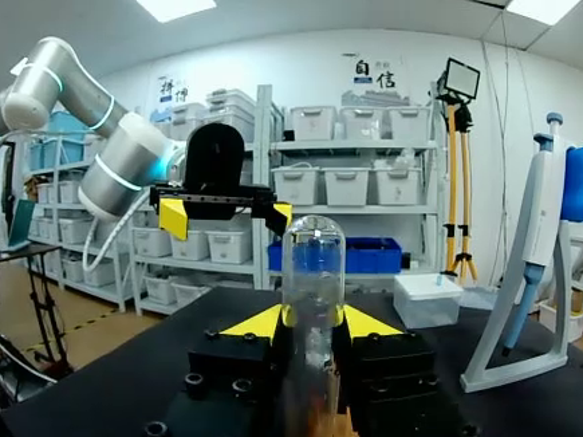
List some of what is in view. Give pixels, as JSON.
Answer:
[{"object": "clear test tube", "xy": [311, 282]}]

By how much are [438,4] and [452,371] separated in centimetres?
256.1

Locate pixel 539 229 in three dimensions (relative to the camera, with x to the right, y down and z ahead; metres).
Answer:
(0.205, 0.013, 0.168)

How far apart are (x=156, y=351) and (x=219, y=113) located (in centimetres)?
184.8

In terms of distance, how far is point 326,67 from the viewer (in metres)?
2.251

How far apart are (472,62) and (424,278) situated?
259.2cm

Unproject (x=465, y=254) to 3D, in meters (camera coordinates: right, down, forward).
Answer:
(1.191, 0.259, 1.672)

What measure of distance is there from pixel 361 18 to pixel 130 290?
3.276 m

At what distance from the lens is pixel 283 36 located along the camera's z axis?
2.316 m

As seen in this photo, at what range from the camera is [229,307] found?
0.575 meters

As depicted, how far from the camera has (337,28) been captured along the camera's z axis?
220.5 centimetres

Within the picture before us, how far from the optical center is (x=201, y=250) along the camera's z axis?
2.041 m

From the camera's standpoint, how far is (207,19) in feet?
6.652

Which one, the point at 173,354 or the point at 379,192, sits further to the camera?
the point at 379,192

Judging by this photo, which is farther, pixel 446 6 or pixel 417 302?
pixel 446 6

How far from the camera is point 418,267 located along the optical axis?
1.725 metres

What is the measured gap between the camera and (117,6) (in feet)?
5.154

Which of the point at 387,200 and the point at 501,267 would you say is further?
the point at 501,267
